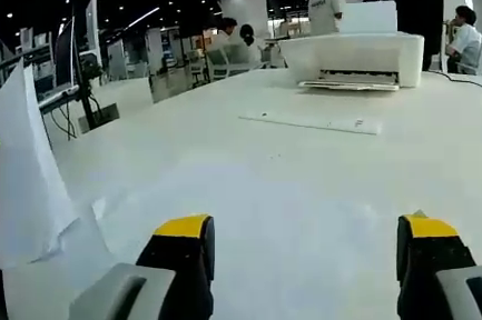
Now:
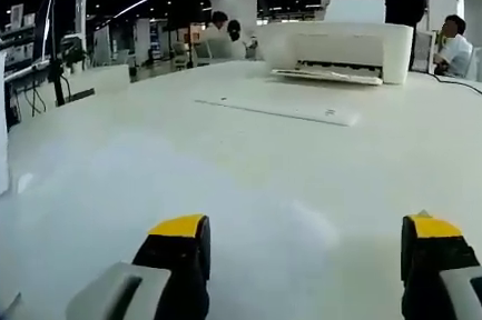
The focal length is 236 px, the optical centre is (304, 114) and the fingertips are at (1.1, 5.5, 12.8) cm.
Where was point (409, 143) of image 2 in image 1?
[423, 146]
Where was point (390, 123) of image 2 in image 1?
[408, 129]
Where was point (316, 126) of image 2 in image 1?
[348, 136]
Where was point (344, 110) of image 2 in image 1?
[369, 119]
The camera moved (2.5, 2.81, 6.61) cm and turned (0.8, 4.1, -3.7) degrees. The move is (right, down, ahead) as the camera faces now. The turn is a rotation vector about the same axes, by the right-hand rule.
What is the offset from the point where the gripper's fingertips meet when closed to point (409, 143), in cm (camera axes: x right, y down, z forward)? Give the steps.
Same point in image 1: (423, 146)
Lens distortion: too large to triangulate
Depth by eye ~ 23.8 cm
Right of the camera ~ 11.4 cm
Down from the camera ~ 3.3 cm
From the fingertips = (right, down, depth) - fingertips = (11.4, 3.3, 23.8) - (1.1, 5.5, 12.8) = (10.3, -2.2, 11.0) cm
Between the fingers? no
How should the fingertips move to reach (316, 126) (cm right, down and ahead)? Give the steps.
Same point in image 1: (348, 136)
Lens distortion: too large to triangulate
Depth by eye ~ 29.3 cm
Right of the camera = (x - centre x) * depth / focal length = (316 - 304) * 29.3 / 236 = 1.5 cm
Down from the camera = (y - centre y) * depth / focal length = (126 - 114) * 29.3 / 236 = 1.5 cm
From the fingertips = (right, down, depth) - fingertips = (1.5, 1.5, 29.3) - (1.1, 5.5, 12.8) = (0.4, -4.0, 16.5) cm
Between the fingers? no
